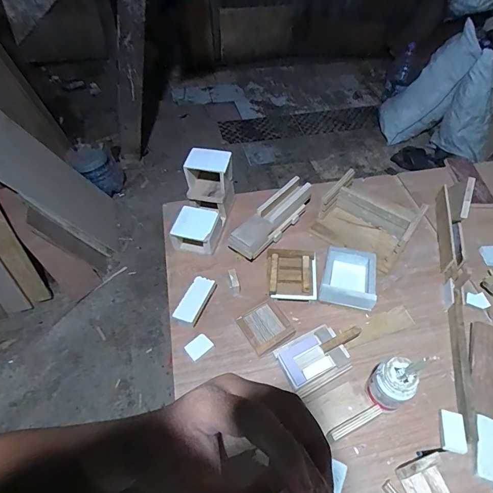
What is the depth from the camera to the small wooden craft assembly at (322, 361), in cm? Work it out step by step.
Edge pixels: (283, 372), (361, 329)
Actual span across the line of sight: about 19.8 cm
Span in the image = sqrt((361 - 283)^2 + (372 - 329)^2) = 89 px
Focal length: about 350 px
Distance from the camera = focal length * actual span / span in the image = 350 * 19.8 / 89 = 77.9 cm
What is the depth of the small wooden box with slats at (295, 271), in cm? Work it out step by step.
Edge pixels: (292, 249), (292, 300)
Actual span across the line of sight: about 13.1 cm
Span in the image = 300 - 249 = 51 px
Distance from the camera = focal length * actual span / span in the image = 350 * 13.1 / 51 = 89.9 cm
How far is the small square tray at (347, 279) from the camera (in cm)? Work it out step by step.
Edge pixels: (320, 285), (377, 296)
Actual span across the line of sight: about 14.9 cm
Span in the image = sqrt((377 - 320)^2 + (296 - 285)^2) = 58 px
Distance from the camera = focal length * actual span / span in the image = 350 * 14.9 / 58 = 89.9 cm
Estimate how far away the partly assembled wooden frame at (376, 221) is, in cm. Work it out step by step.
Edge pixels: (325, 193), (408, 241)
Actual span across the line of sight: about 27.8 cm
Span in the image = sqrt((408 - 325)^2 + (241 - 193)^2) = 96 px
Distance from the camera = focal length * actual span / span in the image = 350 * 27.8 / 96 = 101.4 cm
